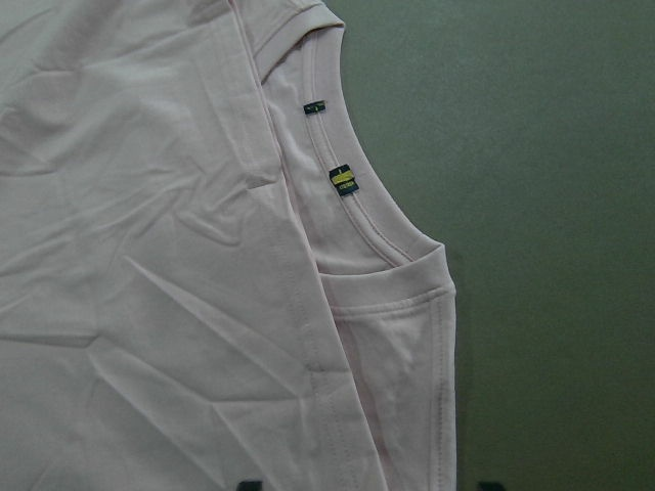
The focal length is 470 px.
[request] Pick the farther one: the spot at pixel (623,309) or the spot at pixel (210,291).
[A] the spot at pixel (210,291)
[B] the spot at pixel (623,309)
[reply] [A] the spot at pixel (210,291)
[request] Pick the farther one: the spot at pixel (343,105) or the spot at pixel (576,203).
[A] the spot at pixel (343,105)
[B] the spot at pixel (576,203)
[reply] [A] the spot at pixel (343,105)
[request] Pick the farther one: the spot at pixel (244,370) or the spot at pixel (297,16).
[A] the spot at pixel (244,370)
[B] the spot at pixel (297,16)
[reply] [B] the spot at pixel (297,16)
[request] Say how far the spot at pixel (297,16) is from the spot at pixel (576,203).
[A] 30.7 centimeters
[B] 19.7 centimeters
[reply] [B] 19.7 centimeters
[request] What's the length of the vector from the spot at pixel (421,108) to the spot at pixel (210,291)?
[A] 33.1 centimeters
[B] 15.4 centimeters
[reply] [B] 15.4 centimeters
